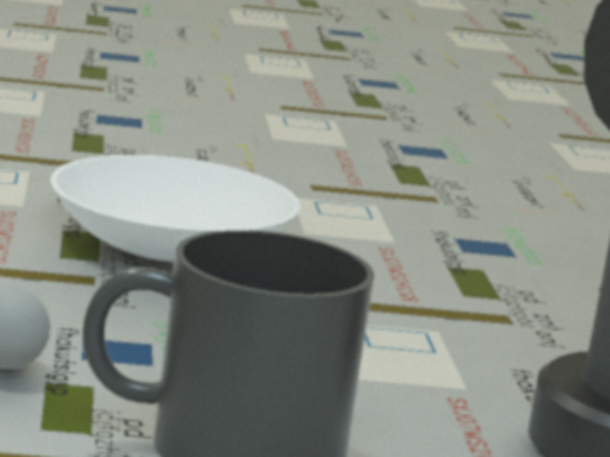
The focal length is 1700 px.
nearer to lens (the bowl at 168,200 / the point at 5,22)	The bowl at 168,200
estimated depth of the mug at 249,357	70.6 centimetres
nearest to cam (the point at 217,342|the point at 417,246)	The point at 217,342
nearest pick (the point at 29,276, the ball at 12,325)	The ball at 12,325
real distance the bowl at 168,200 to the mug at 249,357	38.6 centimetres
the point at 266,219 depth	104.9 centimetres
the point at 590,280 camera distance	107.6 centimetres
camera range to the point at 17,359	79.9 centimetres
